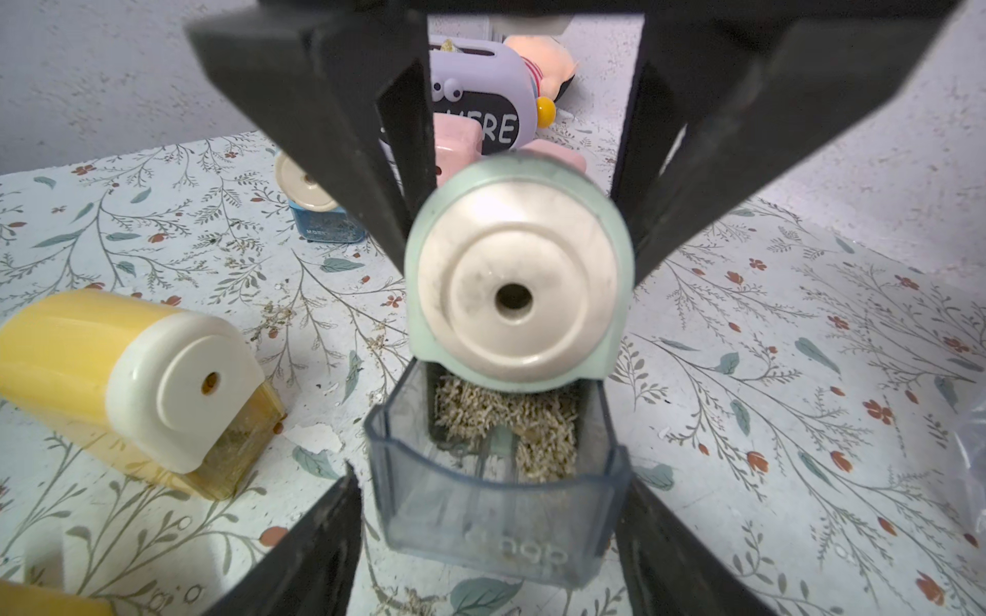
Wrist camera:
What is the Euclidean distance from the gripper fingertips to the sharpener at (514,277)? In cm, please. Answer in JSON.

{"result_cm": 5.9}

